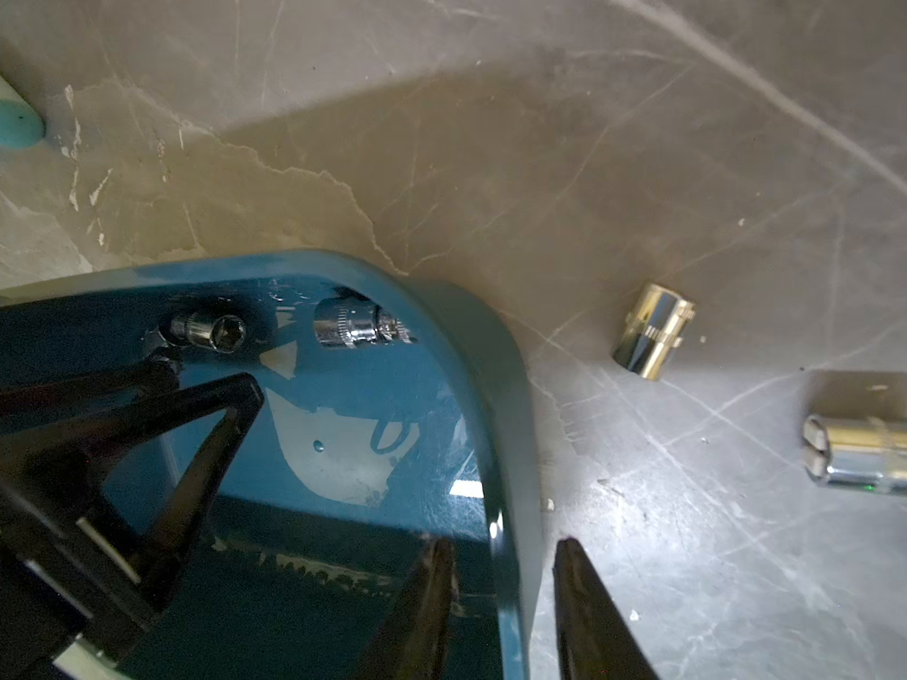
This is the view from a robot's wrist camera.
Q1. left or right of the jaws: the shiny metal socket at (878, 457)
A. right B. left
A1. A

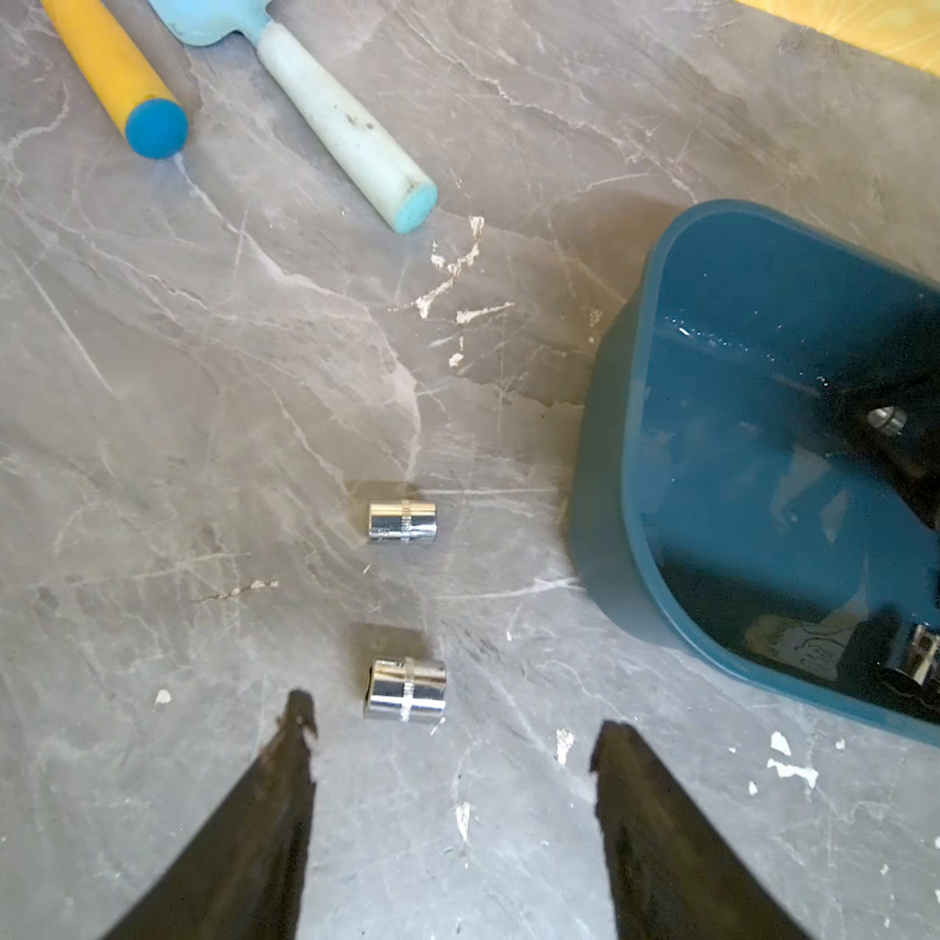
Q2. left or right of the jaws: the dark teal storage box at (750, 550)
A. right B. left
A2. A

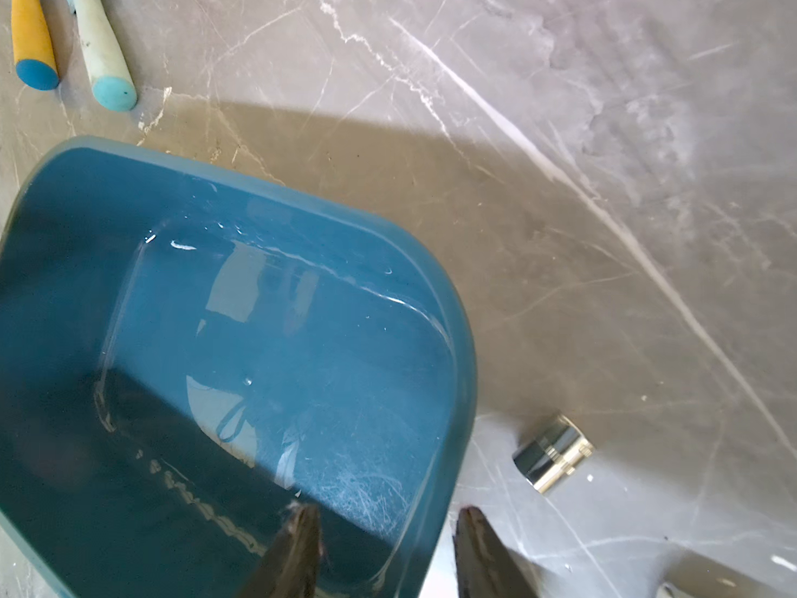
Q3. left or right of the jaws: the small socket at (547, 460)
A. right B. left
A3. A

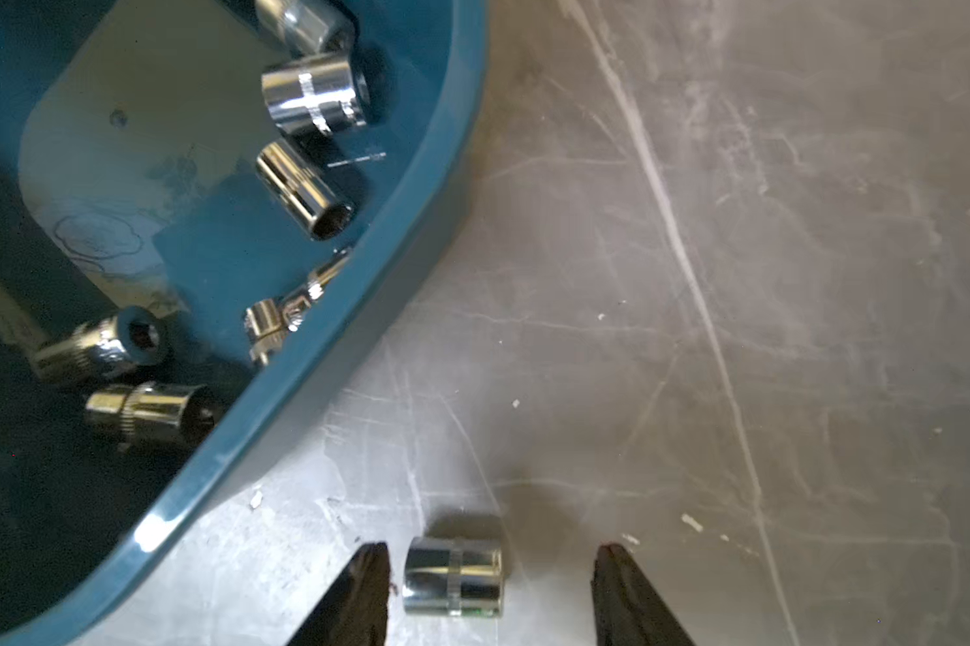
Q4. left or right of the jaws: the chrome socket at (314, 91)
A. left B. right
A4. A

